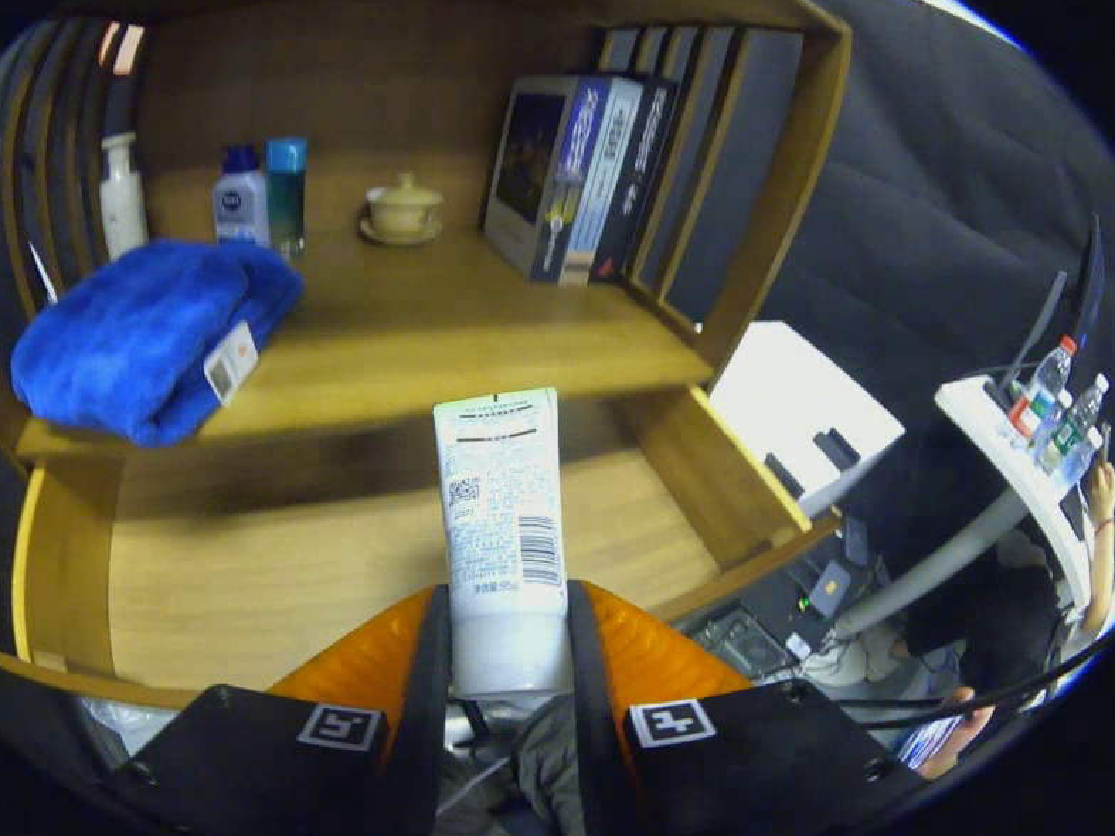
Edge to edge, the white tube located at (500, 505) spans 3 centimeters.
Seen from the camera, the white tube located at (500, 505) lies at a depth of 14 centimeters.
